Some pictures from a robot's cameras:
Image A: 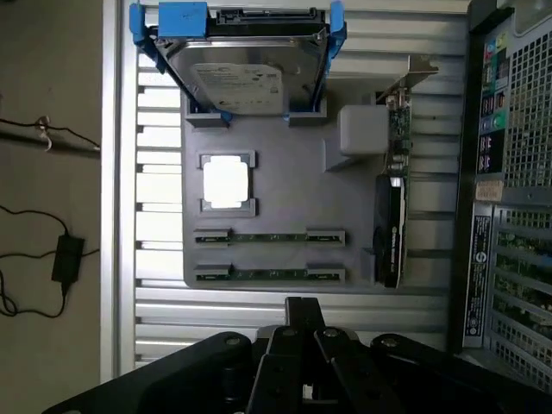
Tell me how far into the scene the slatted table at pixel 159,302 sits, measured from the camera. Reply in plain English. Somewhere near 0.355 m.
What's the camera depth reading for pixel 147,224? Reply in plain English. I'd say 0.350 m.
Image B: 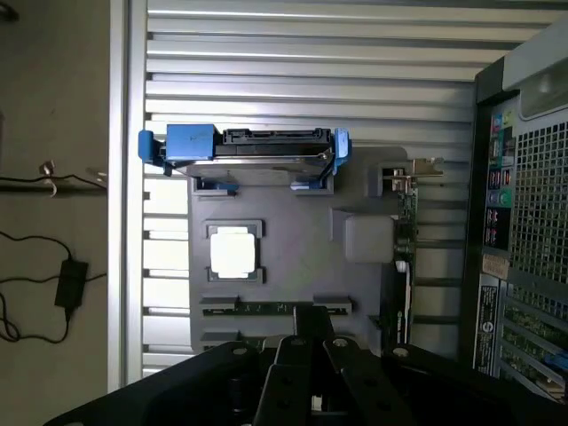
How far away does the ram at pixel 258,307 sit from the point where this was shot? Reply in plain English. Approximately 0.343 m.
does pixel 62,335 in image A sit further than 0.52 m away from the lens Yes.
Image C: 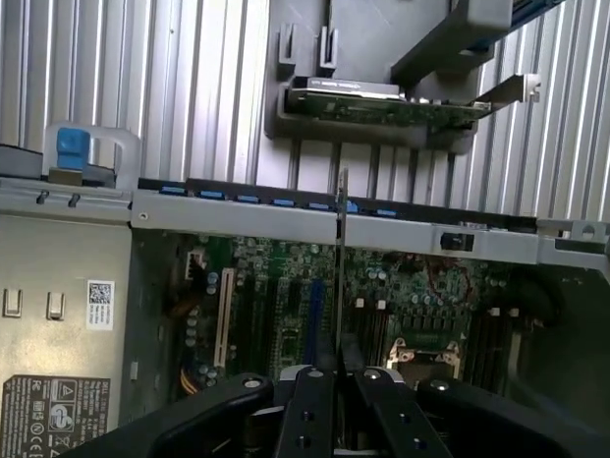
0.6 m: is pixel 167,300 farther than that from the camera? No.
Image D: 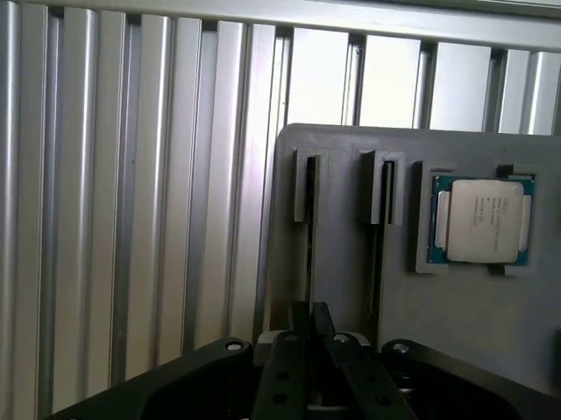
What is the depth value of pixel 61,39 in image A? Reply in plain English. Maybe 1.216 m.
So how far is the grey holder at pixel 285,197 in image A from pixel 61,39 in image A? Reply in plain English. About 1.327 m, straight-line.
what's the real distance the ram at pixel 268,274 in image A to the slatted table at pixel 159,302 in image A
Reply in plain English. It comes to 0.120 m.
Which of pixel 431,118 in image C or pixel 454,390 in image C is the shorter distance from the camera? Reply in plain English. It's pixel 454,390 in image C.
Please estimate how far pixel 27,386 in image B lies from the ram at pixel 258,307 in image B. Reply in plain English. About 1.410 m, straight-line.
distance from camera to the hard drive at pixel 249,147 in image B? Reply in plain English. Somewhere near 0.195 m.
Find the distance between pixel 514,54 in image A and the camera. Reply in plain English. 0.273 m from the camera.
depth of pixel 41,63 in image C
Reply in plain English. Approximately 0.330 m.
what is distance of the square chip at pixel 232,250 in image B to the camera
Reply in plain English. I'd estimate 0.334 m.
